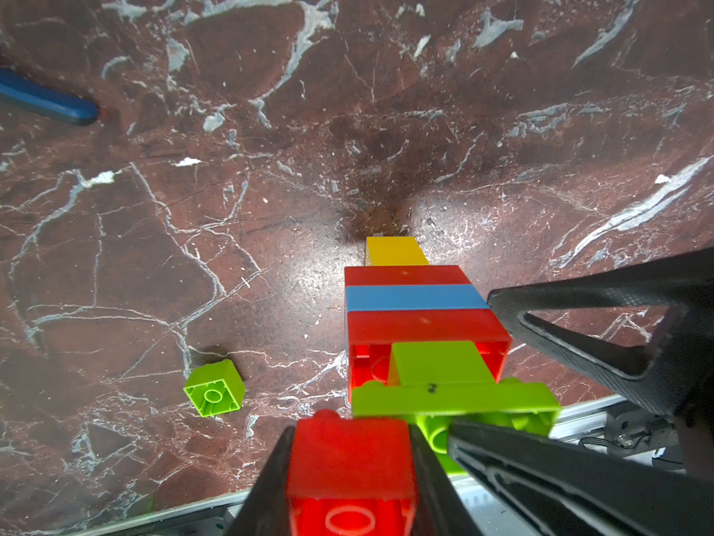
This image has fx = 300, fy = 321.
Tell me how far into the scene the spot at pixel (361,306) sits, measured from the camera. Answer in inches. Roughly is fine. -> 5 inches
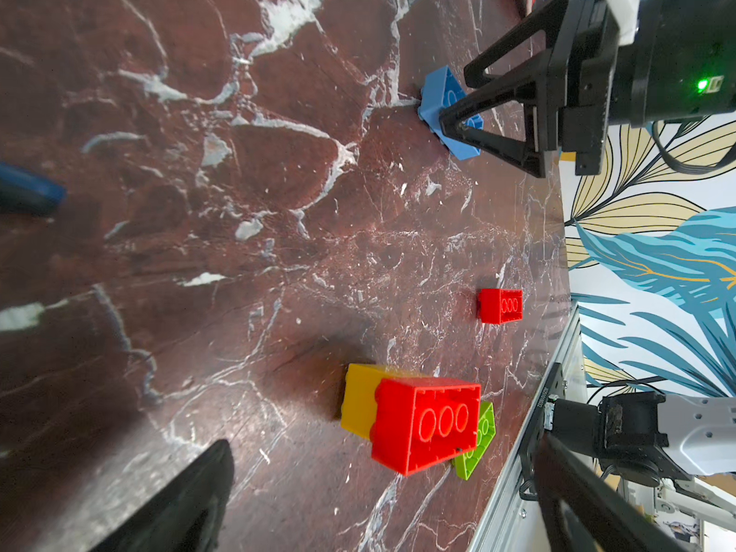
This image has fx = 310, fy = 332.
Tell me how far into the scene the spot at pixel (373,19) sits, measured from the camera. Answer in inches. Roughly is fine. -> 8 inches
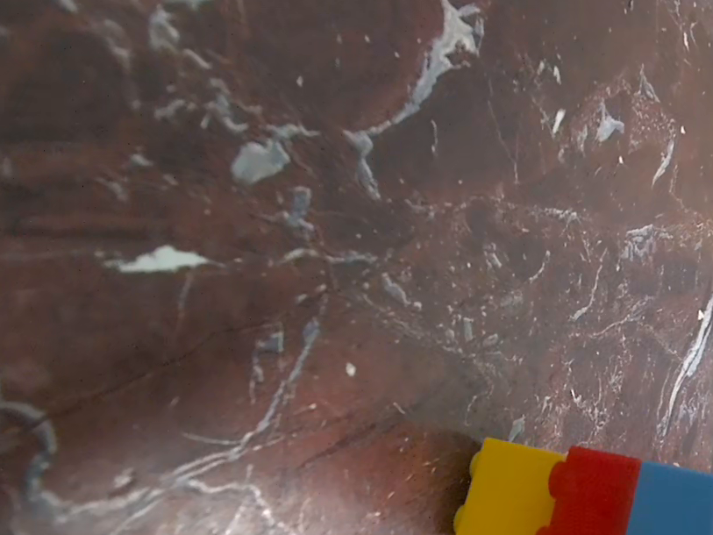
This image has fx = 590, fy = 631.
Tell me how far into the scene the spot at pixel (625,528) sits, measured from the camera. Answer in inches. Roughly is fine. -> 5 inches
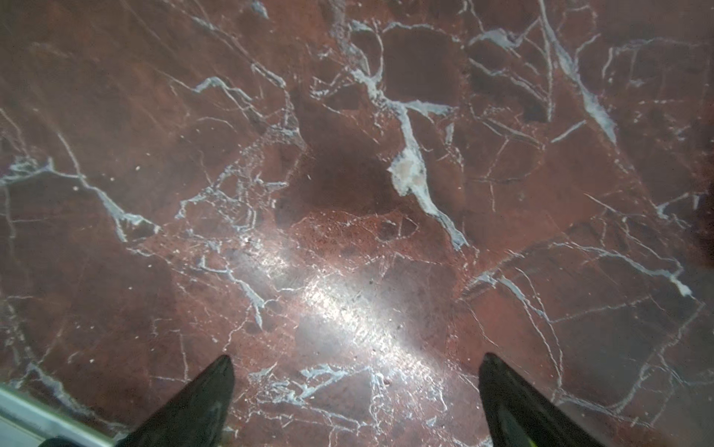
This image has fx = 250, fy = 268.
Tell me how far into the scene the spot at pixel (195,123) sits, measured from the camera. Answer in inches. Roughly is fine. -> 5 inches
